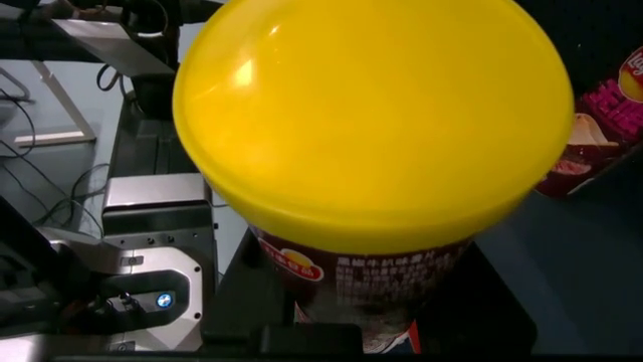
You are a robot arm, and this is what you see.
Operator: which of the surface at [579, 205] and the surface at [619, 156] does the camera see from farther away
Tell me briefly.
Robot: The surface at [579, 205] is further away.
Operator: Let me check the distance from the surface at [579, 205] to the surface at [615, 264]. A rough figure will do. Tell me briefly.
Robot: It comes to 3 inches.
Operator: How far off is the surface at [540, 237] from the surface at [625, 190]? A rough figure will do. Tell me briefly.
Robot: Estimated: 4 inches.
